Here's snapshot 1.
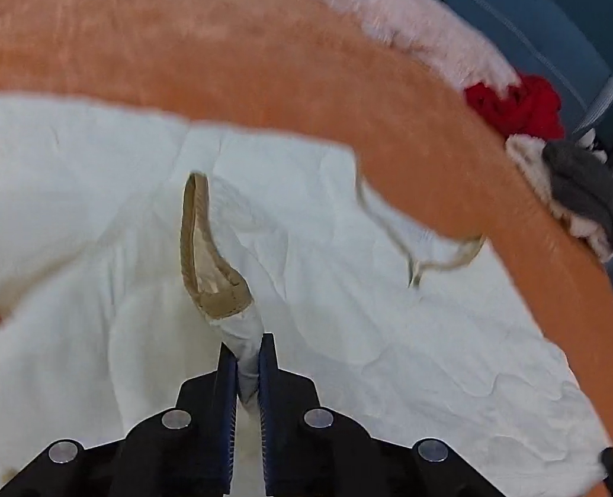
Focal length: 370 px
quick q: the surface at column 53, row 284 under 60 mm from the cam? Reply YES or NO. NO
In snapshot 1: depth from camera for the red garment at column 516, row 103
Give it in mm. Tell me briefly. It's about 1002 mm away.
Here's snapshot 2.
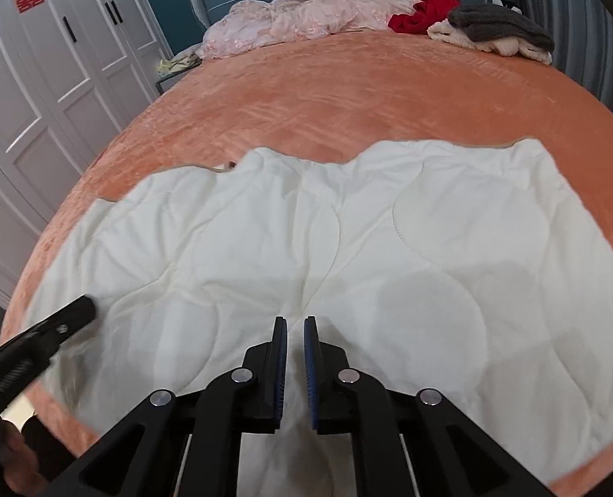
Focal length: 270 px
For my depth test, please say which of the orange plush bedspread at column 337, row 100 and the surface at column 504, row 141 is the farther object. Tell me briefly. It's the orange plush bedspread at column 337, row 100.
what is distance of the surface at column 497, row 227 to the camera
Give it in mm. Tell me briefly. 122 mm.
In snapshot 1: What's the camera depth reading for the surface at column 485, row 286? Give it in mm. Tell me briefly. Estimated at 349 mm.
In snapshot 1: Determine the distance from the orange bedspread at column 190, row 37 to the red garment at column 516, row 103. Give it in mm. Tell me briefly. ~1048 mm
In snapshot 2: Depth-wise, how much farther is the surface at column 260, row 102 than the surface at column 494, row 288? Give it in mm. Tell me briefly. Estimated 359 mm.
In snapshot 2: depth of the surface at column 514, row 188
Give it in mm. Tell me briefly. 135 mm from the camera.
